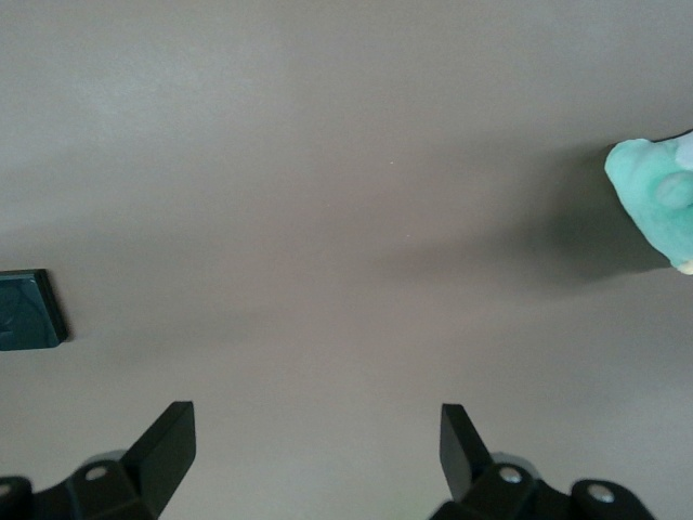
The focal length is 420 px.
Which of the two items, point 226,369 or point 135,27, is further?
point 226,369

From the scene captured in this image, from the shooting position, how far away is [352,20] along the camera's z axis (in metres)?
0.333

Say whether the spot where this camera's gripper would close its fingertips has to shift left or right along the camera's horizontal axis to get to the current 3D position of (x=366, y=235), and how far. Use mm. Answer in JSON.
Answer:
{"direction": "right", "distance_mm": 27}

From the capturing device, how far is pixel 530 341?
1.414ft

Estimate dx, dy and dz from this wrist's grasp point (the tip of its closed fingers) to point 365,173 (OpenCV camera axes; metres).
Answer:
(0.025, -0.138, 0.212)

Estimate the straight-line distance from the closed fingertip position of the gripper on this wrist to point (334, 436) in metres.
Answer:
0.349

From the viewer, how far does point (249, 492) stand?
0.518 metres

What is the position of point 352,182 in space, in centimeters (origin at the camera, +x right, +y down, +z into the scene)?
(0.3, -7.1, 37.9)

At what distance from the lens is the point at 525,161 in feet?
1.206

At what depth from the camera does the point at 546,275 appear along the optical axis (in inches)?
15.94

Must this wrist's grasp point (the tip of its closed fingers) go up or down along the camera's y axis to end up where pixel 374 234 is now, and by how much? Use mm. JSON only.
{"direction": "up", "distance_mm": 85}

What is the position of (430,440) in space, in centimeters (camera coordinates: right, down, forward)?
(9.3, 20.6, 48.0)

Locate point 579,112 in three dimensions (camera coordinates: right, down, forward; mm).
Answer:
(195, -127, 352)

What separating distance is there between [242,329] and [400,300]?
0.546 feet

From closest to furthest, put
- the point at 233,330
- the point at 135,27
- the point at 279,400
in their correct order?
the point at 135,27, the point at 233,330, the point at 279,400

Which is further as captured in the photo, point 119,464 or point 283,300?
point 283,300

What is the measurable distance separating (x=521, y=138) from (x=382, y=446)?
363mm

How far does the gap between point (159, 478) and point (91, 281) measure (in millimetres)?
366

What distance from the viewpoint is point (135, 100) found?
35.9 cm

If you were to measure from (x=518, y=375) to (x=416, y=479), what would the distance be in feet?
0.597

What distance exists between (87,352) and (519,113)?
49.4 centimetres

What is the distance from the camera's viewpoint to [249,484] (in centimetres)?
51.3

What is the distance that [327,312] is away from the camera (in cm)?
42.6

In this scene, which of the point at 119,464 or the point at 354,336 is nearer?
the point at 119,464

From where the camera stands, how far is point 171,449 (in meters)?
0.130

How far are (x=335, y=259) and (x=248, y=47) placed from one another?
7.79 inches

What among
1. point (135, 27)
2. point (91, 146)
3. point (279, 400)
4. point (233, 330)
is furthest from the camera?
point (279, 400)
